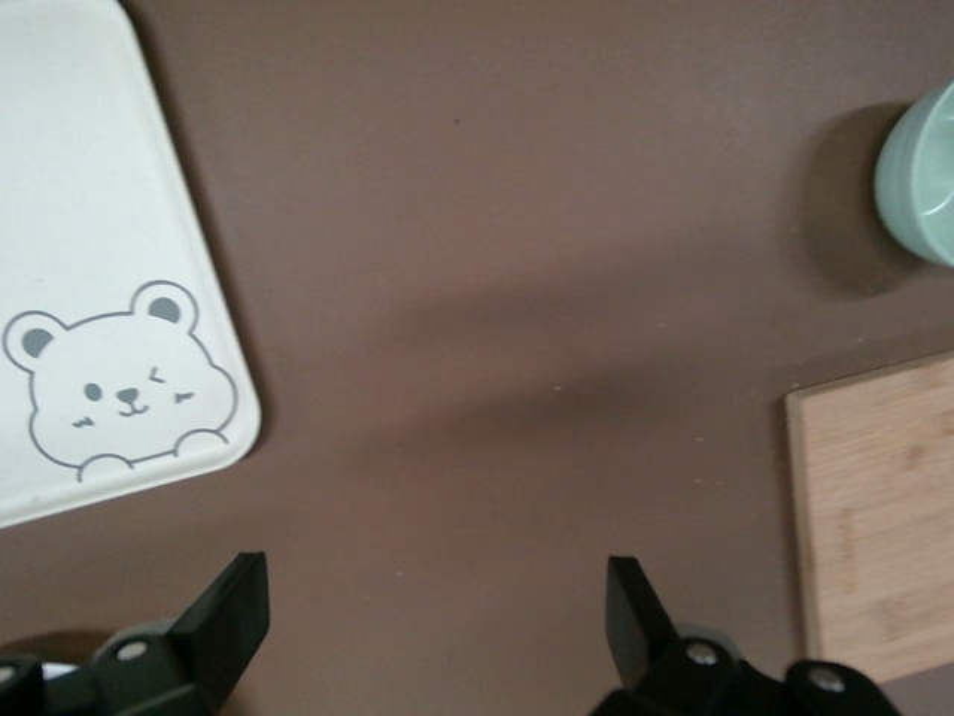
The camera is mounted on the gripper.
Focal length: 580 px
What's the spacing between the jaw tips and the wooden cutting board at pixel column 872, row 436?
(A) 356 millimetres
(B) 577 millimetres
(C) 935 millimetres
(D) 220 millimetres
(A)
